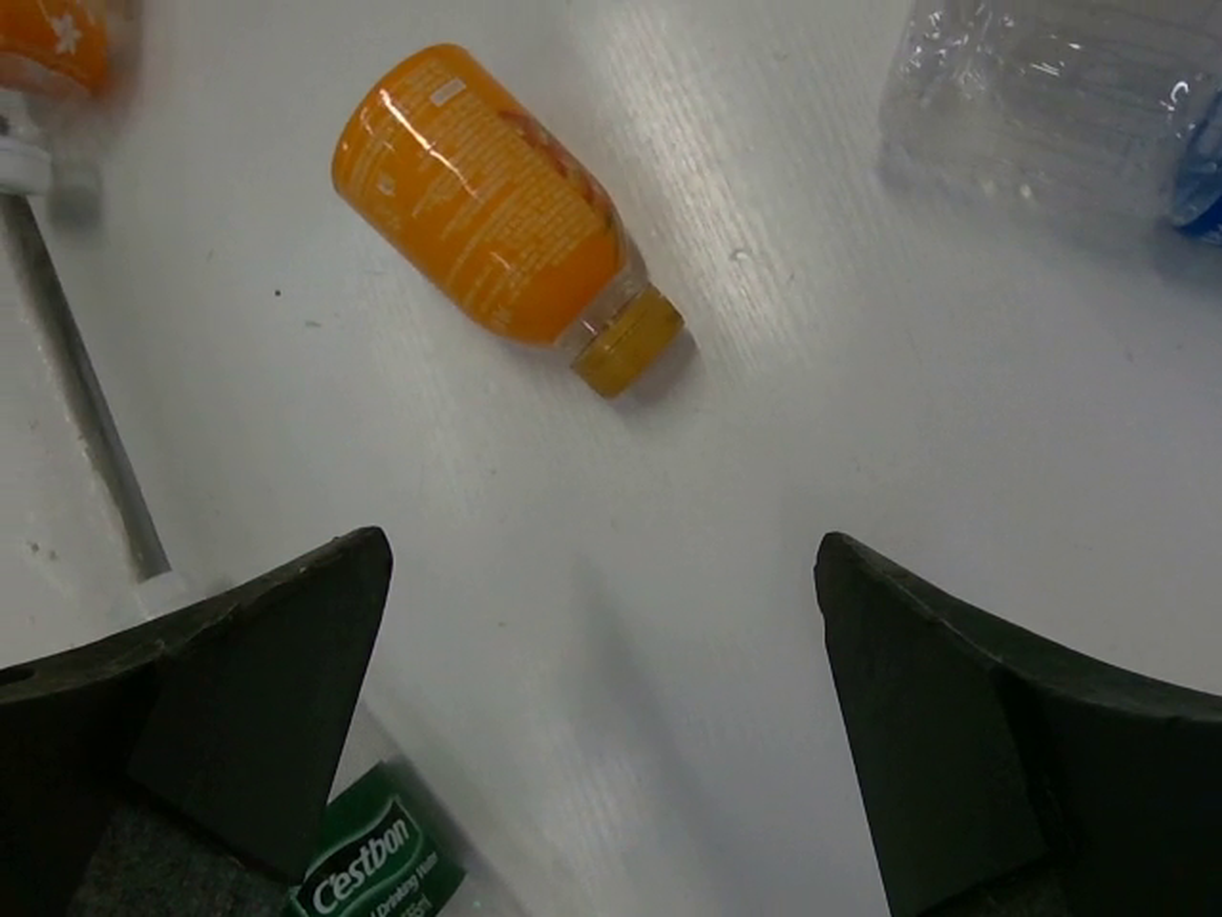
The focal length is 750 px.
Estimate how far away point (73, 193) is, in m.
0.331
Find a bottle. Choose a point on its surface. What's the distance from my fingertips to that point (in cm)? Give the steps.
Where the fingertips would meet: at (598, 549), depth ≈ 14.9 cm
Bottle: at (447, 167), depth ≈ 22.0 cm
Forward = object depth − fingertip depth = 22.0 − 14.9 = 7.1 cm
Right of the fingertips ≈ -4.7 cm
Down from the fingertips ≈ -10.3 cm
Total distance = √(forward² + right² + down²) = √(7.1² + (-4.7)² + (-10.3)²) = 13.4 cm
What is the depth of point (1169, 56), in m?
0.238
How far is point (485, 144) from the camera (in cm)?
22.2
